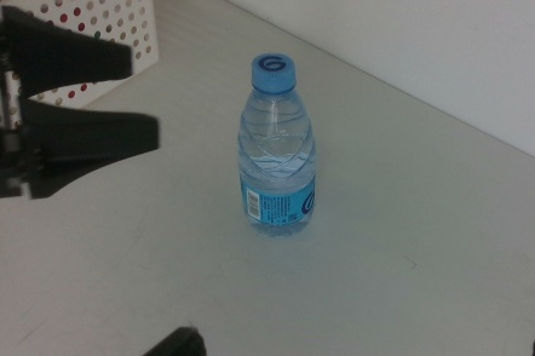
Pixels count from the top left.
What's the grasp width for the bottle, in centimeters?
Approximately 6.0 centimeters.
